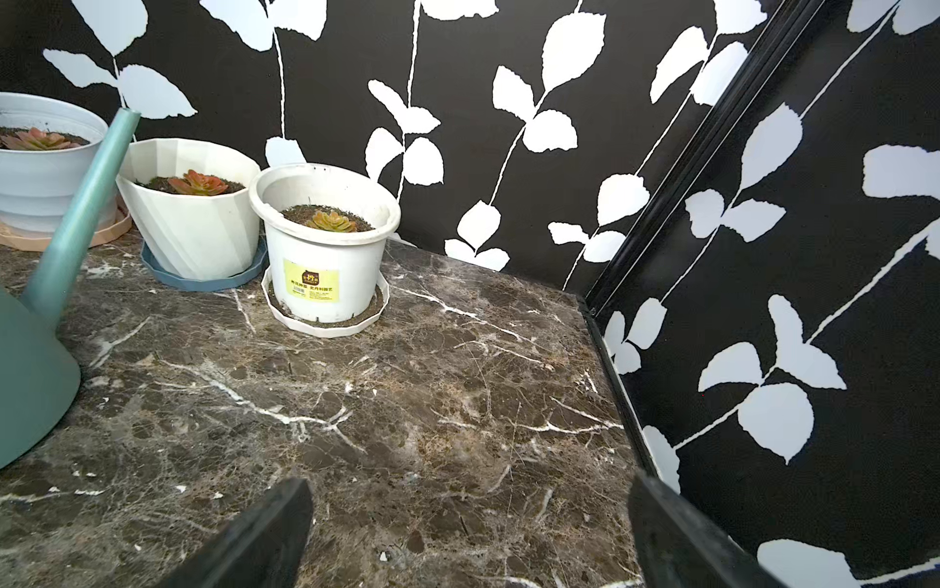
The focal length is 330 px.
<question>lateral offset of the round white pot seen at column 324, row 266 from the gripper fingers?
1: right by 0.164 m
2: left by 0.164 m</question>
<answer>2</answer>
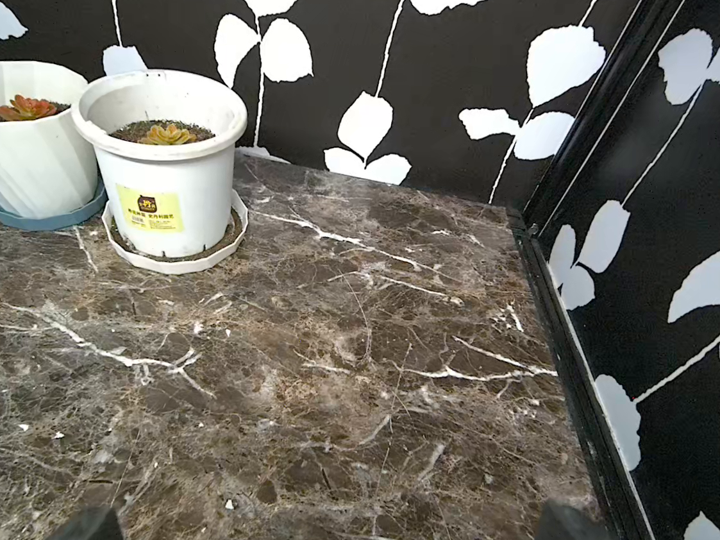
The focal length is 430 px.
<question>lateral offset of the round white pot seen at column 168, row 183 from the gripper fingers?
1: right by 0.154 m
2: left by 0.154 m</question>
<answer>2</answer>
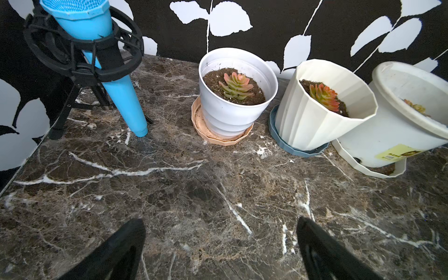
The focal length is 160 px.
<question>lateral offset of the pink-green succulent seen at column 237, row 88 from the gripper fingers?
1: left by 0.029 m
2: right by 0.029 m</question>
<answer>2</answer>
